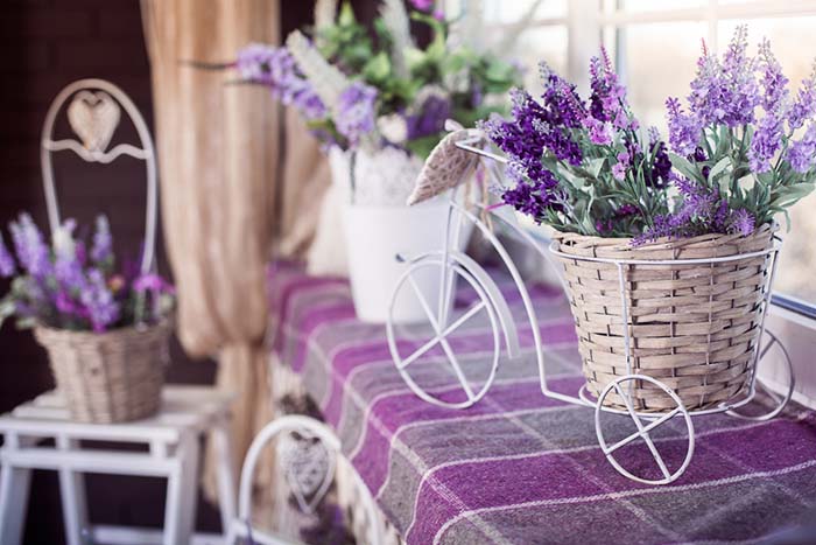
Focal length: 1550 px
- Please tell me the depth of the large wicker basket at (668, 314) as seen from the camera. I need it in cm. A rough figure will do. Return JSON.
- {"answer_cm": 102}
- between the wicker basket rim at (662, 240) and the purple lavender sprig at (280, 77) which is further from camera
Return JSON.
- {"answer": "purple lavender sprig"}
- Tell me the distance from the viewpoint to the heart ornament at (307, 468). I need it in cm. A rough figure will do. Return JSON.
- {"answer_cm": 156}
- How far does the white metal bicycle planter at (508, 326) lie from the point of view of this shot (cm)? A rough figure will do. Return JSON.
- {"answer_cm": 116}
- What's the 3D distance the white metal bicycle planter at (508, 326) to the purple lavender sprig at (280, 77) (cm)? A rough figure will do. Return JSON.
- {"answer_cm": 41}
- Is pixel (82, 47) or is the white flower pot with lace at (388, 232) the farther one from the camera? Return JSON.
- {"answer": "pixel (82, 47)"}
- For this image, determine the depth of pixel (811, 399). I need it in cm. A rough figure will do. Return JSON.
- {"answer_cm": 115}
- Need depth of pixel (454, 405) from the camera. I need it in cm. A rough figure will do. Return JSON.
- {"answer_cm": 120}
